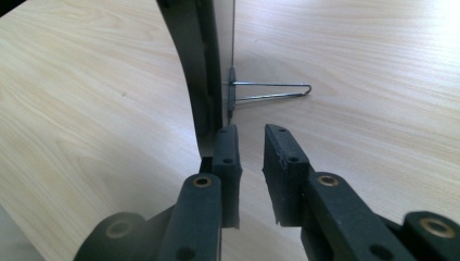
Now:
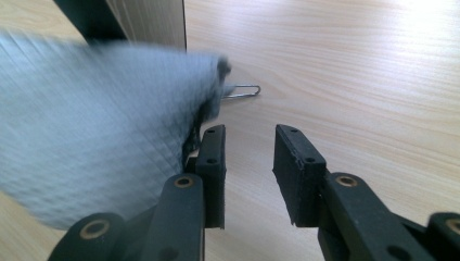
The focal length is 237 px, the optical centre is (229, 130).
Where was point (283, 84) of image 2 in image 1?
[335, 80]
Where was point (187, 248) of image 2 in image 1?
on the gripper
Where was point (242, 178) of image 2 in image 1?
hidden
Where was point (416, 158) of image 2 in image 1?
out of view
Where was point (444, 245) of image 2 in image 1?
on the gripper
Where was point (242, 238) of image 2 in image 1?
[299, 239]
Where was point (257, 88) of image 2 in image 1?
[308, 87]
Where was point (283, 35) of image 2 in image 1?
[332, 28]
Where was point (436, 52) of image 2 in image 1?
out of view
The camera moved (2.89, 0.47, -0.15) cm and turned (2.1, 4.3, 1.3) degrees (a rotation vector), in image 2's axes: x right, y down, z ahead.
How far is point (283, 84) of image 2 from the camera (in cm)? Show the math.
In image 1: (335, 80)
Lens distortion: small
With the camera's turn undone = (335, 80) rotated by (-2.1, -4.3, -1.3) degrees = (313, 88)
Parallax in x = 313 - 283 = 30 px
Pixels from centre = 313 - 229 = 84 px
Depth = (focal length × move right - pixels from centre × move ahead) / parallax = (237 × 2.89 - 84 × (-0.15)) / 30 = (684.93 - (-12.6)) / 30 = 697.53 / 30 = 23.3 cm
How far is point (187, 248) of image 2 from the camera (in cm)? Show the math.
In image 1: it moves with the camera, so can't triangulate
Depth by eye ≈ 4.5 cm
